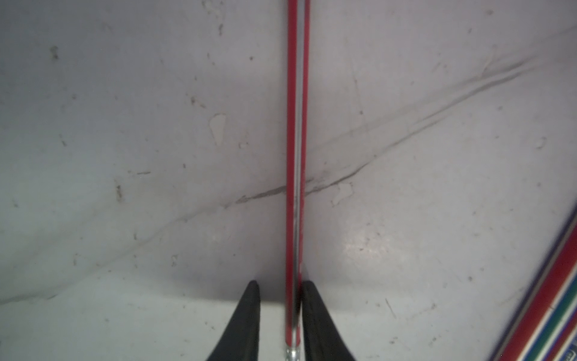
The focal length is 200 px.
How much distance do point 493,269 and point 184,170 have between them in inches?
5.64

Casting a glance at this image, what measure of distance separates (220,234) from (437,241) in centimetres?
9.6

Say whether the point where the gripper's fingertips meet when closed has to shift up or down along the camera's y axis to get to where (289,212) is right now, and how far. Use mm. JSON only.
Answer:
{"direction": "up", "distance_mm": 37}

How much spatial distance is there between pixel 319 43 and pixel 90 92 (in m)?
0.088

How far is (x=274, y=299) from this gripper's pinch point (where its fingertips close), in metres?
0.008

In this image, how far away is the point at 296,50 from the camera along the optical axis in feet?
0.235

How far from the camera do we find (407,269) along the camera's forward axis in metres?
0.093

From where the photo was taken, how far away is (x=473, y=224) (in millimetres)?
87

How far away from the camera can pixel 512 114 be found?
7.6 cm

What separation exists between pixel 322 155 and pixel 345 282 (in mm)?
58

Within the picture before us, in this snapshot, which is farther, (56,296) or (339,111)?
(56,296)

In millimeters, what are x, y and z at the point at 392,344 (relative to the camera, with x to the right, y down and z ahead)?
(56, 80, 104)

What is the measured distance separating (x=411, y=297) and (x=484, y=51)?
9.9cm

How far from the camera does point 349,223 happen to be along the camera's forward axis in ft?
0.289

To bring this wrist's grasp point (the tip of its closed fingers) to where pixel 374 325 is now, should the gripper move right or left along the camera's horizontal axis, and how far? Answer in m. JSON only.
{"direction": "right", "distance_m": 0.045}

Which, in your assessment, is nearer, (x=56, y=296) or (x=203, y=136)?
(x=203, y=136)

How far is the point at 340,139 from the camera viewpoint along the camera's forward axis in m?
0.080

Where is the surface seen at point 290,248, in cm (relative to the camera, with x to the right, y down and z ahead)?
(0.3, 2.9, 9.0)

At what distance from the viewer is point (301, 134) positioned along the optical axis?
7.9 cm

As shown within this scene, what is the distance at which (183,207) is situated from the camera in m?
0.088

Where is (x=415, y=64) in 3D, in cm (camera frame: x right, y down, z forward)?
(4.7, -3.8, 7.2)

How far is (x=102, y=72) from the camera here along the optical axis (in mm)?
76

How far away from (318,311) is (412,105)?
0.079m

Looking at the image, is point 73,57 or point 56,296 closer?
point 73,57

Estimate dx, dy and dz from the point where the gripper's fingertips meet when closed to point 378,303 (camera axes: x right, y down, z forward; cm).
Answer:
(4.6, 0.7, 0.3)
